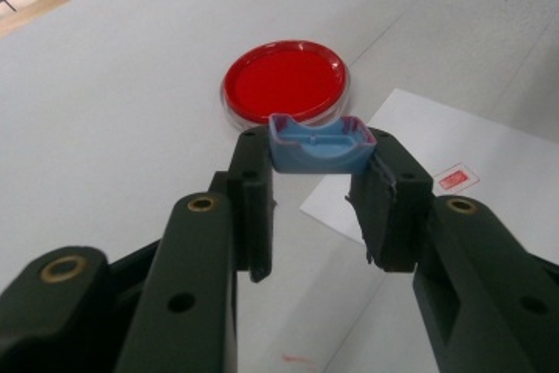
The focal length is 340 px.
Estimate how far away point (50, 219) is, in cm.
18.1
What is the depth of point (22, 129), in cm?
22.8
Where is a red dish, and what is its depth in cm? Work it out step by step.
Location: (284, 80)
Endpoints: (220, 87), (349, 79)
Apparent span = √((349 − 220)² + (87 − 79)²) = 129 px
Real span ≈ 7.8 cm
Depth = focal length × real span ÷ apparent span = 340 × 7.8 ÷ 129 = 20.6 cm
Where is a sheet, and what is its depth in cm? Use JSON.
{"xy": [505, 187], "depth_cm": 16.4}
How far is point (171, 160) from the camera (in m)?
0.197
